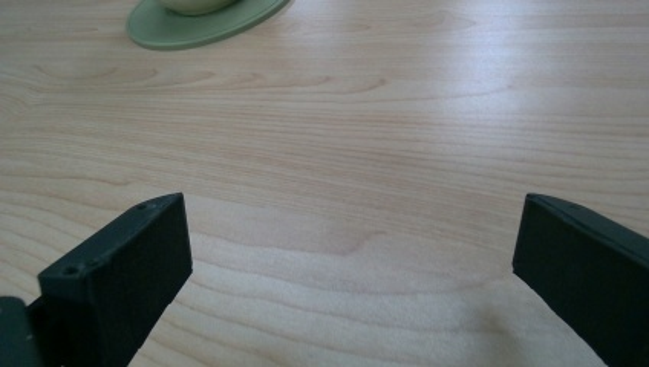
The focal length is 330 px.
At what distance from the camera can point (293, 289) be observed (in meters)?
0.127

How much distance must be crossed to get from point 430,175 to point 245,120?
10.8cm

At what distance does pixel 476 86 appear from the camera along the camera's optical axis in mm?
174

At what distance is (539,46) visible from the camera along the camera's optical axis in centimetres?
18.4

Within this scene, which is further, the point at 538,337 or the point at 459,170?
the point at 459,170

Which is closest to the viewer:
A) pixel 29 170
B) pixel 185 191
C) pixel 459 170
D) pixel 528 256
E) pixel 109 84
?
pixel 528 256

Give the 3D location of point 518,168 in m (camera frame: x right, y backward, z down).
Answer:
(0.083, -0.141, -0.006)

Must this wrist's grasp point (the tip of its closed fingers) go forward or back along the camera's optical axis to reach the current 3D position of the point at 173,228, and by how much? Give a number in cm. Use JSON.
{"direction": "back", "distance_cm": 3.0}

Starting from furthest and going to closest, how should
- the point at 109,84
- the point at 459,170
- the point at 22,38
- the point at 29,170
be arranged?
the point at 22,38
the point at 109,84
the point at 29,170
the point at 459,170

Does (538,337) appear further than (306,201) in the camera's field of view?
No

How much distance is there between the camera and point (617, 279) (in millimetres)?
63

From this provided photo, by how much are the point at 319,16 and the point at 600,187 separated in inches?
8.15

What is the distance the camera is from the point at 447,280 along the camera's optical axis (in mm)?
119

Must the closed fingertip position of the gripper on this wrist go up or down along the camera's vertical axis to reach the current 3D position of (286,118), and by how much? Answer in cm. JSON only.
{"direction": "up", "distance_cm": 4.3}

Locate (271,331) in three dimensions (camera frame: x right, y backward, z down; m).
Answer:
(-0.019, -0.120, 0.053)

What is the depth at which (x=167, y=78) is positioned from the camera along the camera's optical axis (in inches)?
9.24

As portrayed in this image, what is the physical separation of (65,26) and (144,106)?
205 millimetres

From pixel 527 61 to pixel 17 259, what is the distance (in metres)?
0.279

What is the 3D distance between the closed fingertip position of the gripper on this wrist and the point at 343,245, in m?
0.029

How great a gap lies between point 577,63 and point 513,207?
3.88 inches

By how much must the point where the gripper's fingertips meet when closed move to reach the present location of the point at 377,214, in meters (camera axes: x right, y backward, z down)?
(0.014, -0.027, 0.007)

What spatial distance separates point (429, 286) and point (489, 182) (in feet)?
0.174

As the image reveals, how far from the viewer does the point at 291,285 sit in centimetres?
12.8

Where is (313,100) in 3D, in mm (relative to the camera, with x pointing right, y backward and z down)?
(-6, -191, -48)

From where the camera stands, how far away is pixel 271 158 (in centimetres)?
17.0

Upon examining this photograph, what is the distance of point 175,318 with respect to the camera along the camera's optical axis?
0.129m

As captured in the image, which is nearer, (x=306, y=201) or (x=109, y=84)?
(x=306, y=201)
